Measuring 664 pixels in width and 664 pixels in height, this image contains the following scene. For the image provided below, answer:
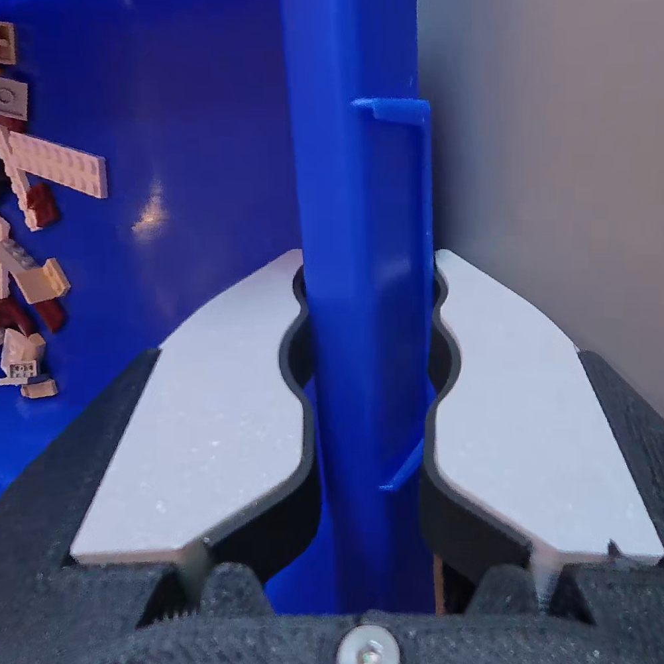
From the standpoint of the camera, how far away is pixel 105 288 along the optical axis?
9.47 inches

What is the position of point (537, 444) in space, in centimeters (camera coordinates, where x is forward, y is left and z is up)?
(7.6, -3.0, -1.6)

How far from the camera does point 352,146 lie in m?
0.091

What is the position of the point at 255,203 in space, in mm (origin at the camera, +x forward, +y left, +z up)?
(171, 24, 42)

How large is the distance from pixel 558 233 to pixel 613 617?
8.8 cm

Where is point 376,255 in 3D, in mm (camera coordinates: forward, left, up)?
(101, -9, 15)

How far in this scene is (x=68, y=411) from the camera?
0.287 metres

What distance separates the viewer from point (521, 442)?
7.7 cm

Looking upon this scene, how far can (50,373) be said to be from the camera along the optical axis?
11.71 inches

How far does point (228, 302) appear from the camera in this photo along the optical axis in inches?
4.23

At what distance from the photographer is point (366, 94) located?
0.091m

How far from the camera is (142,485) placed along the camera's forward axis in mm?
74

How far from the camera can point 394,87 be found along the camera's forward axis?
0.318 feet
